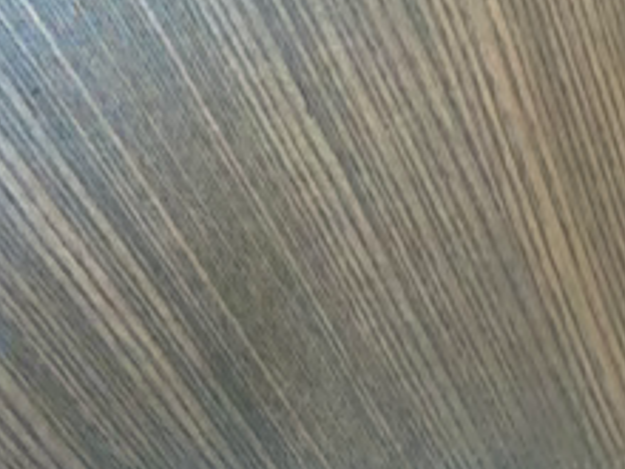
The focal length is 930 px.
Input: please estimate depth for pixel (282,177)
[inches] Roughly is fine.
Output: 7
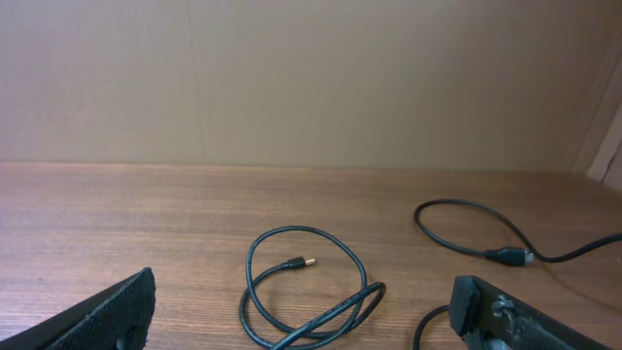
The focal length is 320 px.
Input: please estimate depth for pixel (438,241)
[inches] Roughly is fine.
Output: 16
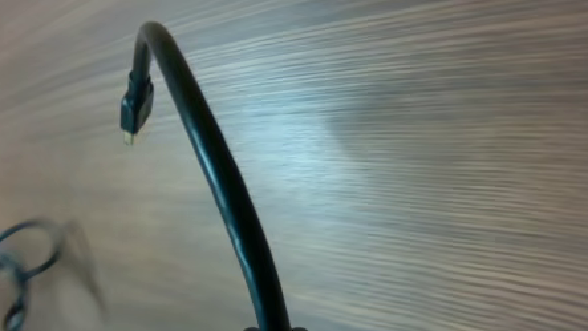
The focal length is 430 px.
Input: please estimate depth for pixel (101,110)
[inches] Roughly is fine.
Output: 14
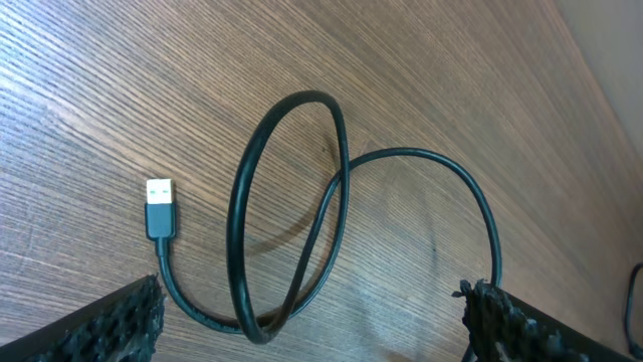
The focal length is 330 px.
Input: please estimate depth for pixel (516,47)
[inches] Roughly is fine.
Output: 13
